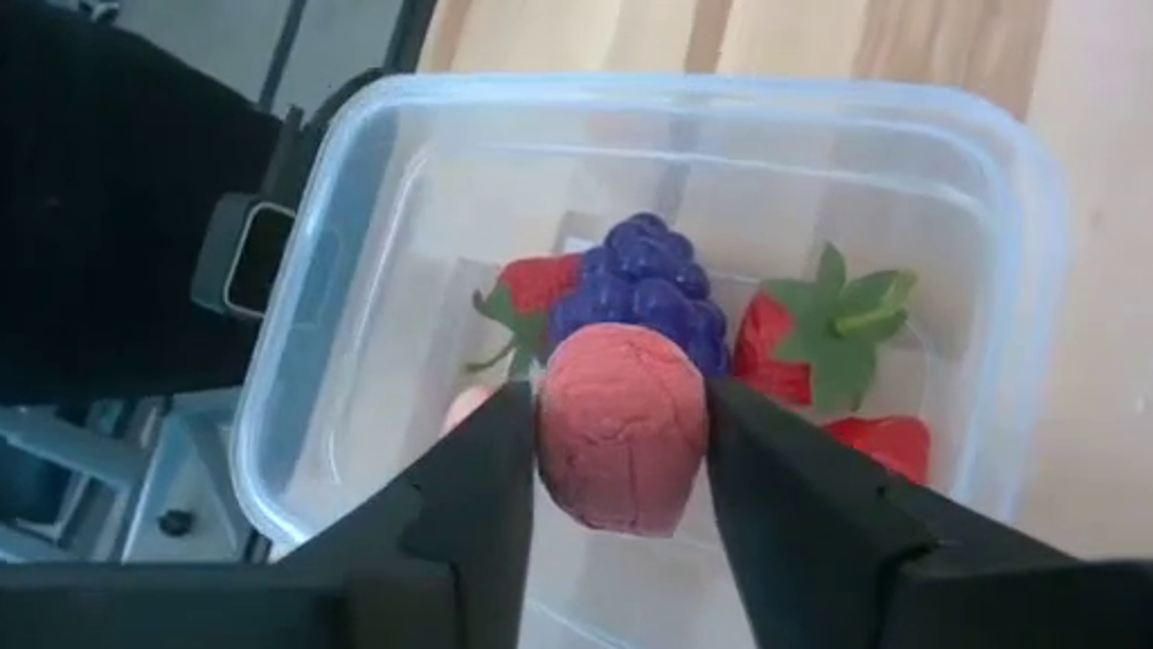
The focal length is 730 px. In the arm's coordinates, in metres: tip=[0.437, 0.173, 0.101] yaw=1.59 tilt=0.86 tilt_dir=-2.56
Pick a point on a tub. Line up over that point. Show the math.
Tub: pixel (998, 300)
Spot straight below the gripper: (623, 405)
Gap right in the picture ~ 0.050 m
Gap up in the picture ~ 0.014 m
Picture right, in the arm's axes = (cos(yaw), sin(yaw)) = (cos(1.59), sin(1.59)) = (-0.019, 1.000)
Picture up, in the arm's axes = (-sin(yaw), cos(yaw)) = (-1.000, -0.019)
Move = gap right * picture right + gap up * picture up = 0.050 * (-0.019, 1.000) + 0.014 * (-1.000, -0.019) = (-0.015, 0.050) m
Target = tip + move = (0.437, 0.173) + (-0.015, 0.050) = (0.422, 0.223) m
Distance to move = sqrt((-0.015)**2 + 0.050**2) = 0.052 m
Lined up already (within 0.02 m)? 0.052 >= 0.02, so no
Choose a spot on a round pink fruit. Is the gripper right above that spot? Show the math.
Round pink fruit: pixel (618, 424)
Spot straight below the gripper: (623, 405)
Gap right in the picture ~ 0.006 m
Gap up in the picture ~ -0.005 m
Picture right, in the arm's axes = (cos(yaw), sin(yaw)) = (cos(1.59), sin(1.59)) = (-0.019, 1.000)
Picture up, in the arm's axes = (-sin(yaw), cos(yaw)) = (-1.000, -0.019)
Move = gap right * picture right + gap up * picture up = 0.006 * (-0.019, 1.000) + (-0.005) * (-1.000, -0.019) = (0.005, 0.006) m
Target = tip + move = (0.437, 0.173) + (0.005, 0.006) = (0.442, 0.179) m
Distance to move = sqrt(0.005**2 + 0.006**2) = 0.008 m
Lined up (within 0.02 m)? 0.008 < 0.02, so yes
